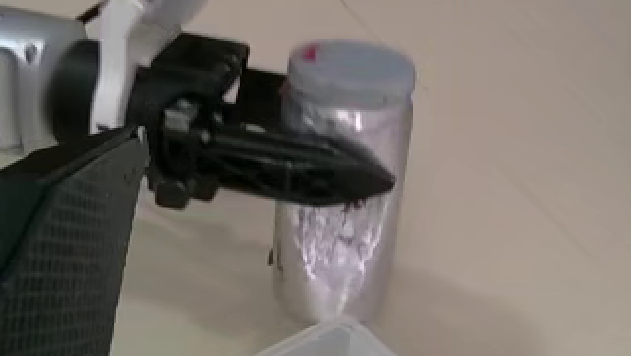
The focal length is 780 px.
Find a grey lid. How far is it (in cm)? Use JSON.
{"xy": [350, 73], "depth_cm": 31.0}
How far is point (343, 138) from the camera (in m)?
0.299
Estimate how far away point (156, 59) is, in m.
0.304
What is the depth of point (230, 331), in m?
0.322
